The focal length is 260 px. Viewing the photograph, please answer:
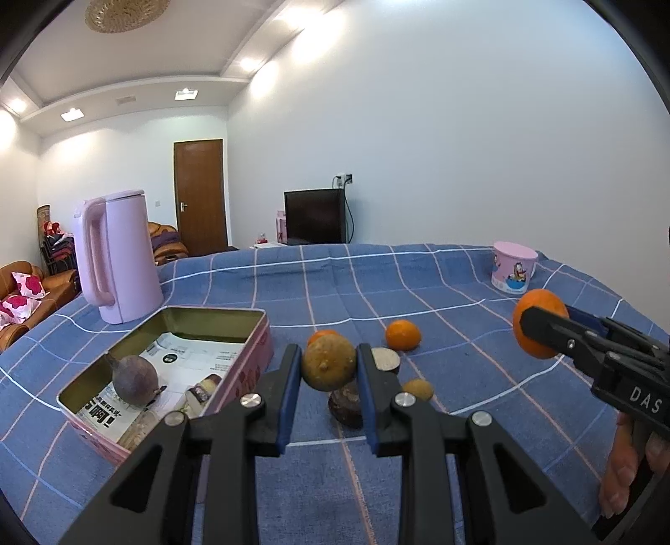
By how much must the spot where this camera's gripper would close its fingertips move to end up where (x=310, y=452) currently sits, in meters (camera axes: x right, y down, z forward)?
(-0.012, 0.082, 0.023)

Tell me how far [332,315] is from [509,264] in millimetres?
356

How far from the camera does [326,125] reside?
1.761 m

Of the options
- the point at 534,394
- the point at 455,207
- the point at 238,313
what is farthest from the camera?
the point at 455,207

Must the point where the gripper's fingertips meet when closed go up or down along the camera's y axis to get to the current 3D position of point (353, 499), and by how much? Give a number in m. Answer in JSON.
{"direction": "down", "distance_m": 0.095}

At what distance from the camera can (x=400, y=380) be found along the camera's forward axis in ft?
0.737

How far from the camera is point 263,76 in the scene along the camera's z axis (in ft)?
7.747

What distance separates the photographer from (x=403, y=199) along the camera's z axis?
141.7cm

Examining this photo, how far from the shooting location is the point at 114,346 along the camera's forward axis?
188mm

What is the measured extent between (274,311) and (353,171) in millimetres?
1584

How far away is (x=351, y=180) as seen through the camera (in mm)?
1721

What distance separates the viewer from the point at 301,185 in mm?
2241

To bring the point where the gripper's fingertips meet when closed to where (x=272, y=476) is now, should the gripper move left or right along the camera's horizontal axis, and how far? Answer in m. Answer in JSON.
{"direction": "left", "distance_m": 0.036}

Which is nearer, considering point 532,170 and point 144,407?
point 144,407

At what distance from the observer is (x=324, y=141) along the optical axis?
6.006 ft

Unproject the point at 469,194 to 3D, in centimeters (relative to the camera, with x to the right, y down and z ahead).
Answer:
(70.8, -46.2, 108.1)

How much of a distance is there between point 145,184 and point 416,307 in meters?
4.365

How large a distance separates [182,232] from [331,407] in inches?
172.59

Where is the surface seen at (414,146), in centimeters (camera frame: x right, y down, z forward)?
(49.6, -80.0, 124.7)

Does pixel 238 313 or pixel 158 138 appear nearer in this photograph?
pixel 238 313

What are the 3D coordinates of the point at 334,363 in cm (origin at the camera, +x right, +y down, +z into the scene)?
(0.3, 3.3, 10.6)

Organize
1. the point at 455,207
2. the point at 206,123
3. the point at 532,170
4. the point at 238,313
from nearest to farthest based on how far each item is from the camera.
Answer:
the point at 238,313, the point at 532,170, the point at 455,207, the point at 206,123

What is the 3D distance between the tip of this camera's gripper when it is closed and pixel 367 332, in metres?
0.190

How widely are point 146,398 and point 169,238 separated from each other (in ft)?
11.671

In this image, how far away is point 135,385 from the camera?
0.530 feet

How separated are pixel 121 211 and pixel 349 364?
0.413m

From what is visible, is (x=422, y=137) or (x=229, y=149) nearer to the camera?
(x=422, y=137)
